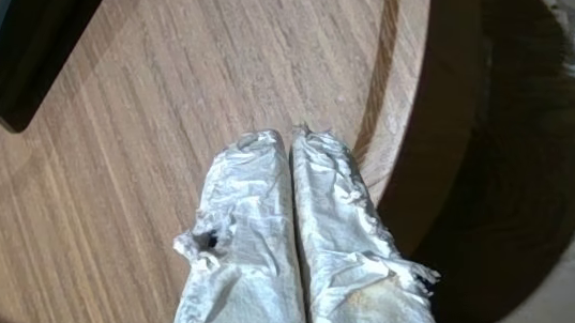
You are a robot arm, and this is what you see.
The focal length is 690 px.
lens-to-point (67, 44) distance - 294 mm
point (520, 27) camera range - 796 mm
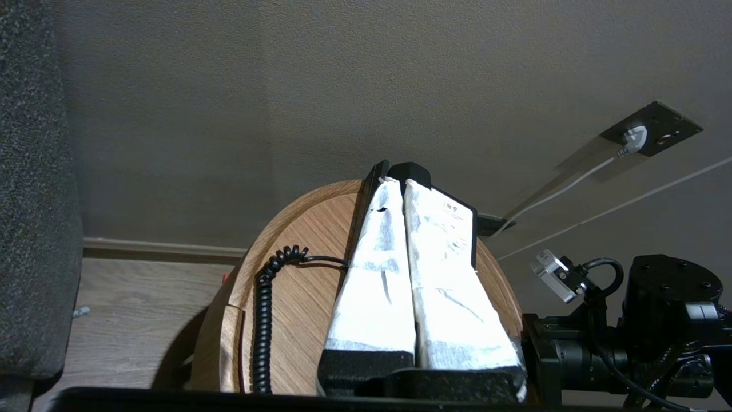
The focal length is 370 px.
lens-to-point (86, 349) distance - 714 mm
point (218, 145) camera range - 518 mm
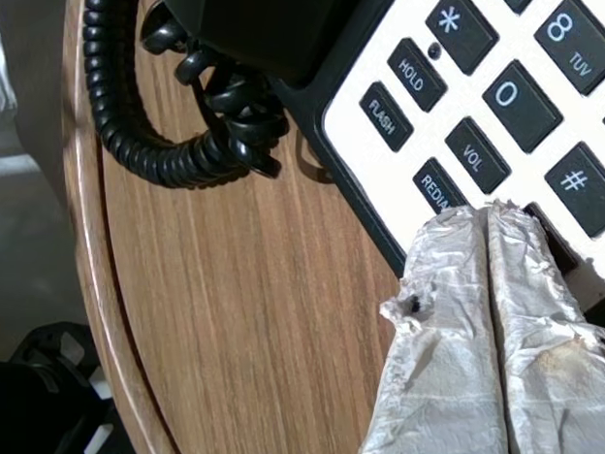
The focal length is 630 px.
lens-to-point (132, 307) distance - 281 mm
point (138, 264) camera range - 275 mm
